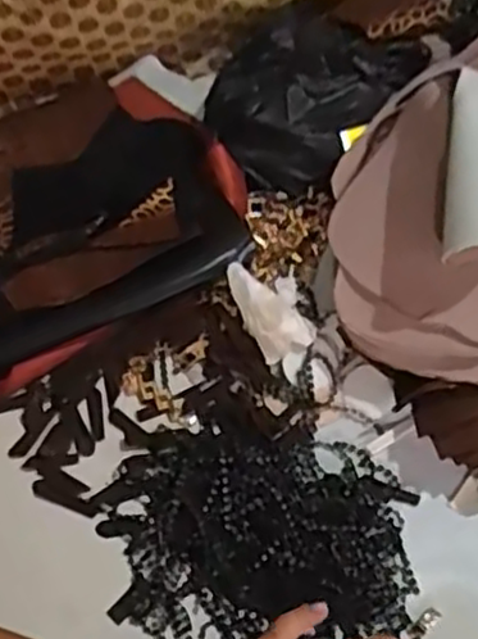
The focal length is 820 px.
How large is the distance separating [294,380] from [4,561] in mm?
218

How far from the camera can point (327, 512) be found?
475mm

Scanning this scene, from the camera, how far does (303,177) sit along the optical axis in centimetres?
59.5

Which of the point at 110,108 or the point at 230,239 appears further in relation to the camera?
the point at 110,108

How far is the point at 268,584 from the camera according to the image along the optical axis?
0.465m

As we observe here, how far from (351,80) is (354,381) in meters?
0.190

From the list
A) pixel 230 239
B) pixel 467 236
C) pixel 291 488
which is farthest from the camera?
pixel 230 239

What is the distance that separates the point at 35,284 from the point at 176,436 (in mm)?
142

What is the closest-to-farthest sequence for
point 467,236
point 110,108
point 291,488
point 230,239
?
point 467,236 → point 291,488 → point 230,239 → point 110,108

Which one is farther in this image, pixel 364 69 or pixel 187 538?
pixel 364 69

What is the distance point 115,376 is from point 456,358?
213mm

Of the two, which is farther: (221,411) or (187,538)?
(221,411)

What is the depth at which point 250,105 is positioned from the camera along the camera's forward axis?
1.880 feet

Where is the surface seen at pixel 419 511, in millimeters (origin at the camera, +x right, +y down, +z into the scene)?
(110, 118, 508)

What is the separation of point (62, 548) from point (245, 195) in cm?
27.1

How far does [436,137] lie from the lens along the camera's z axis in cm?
49.5

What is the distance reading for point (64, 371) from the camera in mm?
541

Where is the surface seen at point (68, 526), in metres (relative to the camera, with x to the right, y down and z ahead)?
(-0.105, 0.128, 0.493)

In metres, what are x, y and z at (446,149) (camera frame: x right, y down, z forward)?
(0.109, -0.088, 0.479)

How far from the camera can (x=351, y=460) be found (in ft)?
1.723

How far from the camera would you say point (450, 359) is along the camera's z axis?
1.595 ft

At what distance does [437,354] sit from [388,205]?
9.2 cm

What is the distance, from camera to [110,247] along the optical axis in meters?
0.574
